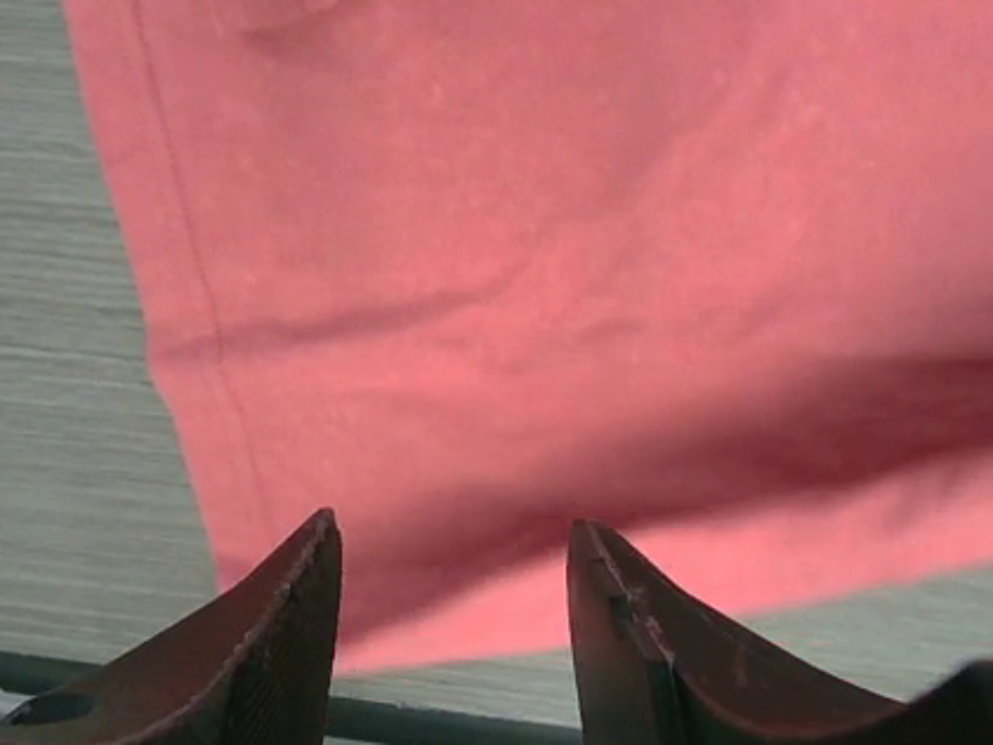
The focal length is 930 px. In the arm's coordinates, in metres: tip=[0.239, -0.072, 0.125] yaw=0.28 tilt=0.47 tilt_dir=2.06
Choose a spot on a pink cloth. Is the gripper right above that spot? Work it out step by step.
Pink cloth: pixel (753, 208)
Going straight down, the gripper lands at: (506, 321)
Gap right in the picture: about 0.063 m
Gap up in the picture: about 0.033 m
Picture right, in the arm's axes = (cos(yaw), sin(yaw)) = (cos(0.28), sin(0.28)) = (0.961, 0.276)
Picture up, in the arm's axes = (-sin(yaw), cos(yaw)) = (-0.276, 0.961)
Move = gap right * picture right + gap up * picture up = 0.063 * (0.961, 0.276) + 0.033 * (-0.276, 0.961) = (0.051, 0.049) m
New position = tip + move = (0.239, -0.072) + (0.051, 0.049) = (0.290, -0.023) m
Distance to move = sqrt(0.051^2 + 0.049^2) = 0.071 m
Lined up (within 0.02 m)? 0.071 >= 0.02, so no
